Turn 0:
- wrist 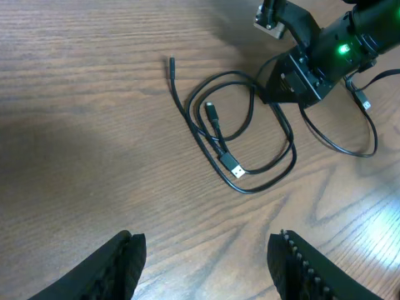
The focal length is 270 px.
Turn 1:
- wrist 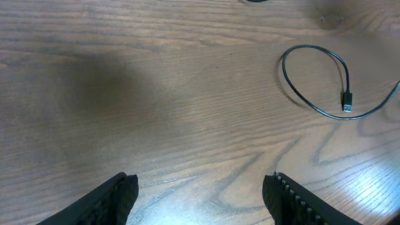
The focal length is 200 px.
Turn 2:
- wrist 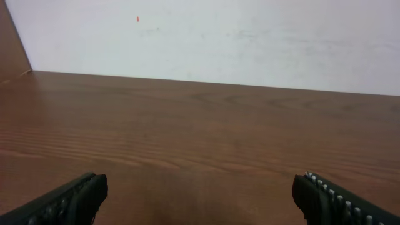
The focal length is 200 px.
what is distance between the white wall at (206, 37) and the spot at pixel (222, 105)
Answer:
0.199 m
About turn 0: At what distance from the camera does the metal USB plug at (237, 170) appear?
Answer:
0.327 m
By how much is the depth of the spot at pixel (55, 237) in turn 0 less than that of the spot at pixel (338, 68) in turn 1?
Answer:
0.188 m
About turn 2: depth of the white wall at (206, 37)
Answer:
0.552 m
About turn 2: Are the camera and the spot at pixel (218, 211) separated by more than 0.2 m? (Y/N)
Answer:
Y
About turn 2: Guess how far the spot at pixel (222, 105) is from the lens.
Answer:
0.497 m
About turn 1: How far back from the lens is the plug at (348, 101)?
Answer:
0.394 m
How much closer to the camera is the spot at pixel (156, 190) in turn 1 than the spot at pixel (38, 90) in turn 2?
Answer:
0.272 m
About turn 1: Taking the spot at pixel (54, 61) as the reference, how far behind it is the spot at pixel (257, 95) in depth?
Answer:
0.092 m
